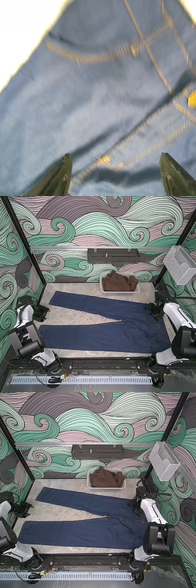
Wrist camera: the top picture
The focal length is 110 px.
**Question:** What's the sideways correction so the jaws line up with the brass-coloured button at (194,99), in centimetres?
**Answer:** Right: 11.9 cm

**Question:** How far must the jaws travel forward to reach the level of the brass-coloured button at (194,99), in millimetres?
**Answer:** 87 mm

